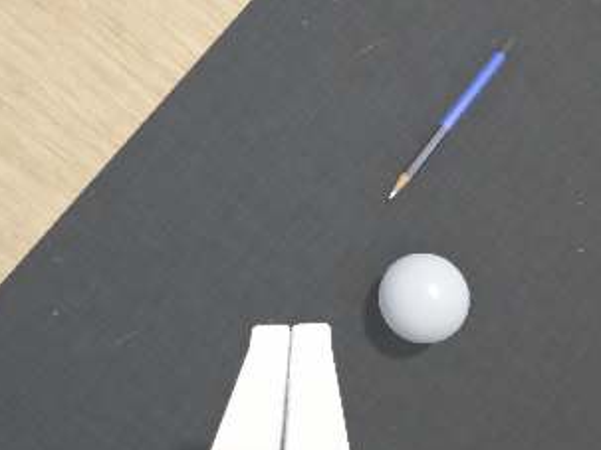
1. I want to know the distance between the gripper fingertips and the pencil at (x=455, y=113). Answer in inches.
9.9
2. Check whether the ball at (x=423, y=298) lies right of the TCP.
yes
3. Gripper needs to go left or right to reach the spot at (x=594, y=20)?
right
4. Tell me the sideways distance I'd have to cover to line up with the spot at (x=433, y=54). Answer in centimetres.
right: 8.7
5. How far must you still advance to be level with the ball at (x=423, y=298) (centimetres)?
11.2
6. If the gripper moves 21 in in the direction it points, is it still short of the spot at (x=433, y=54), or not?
no
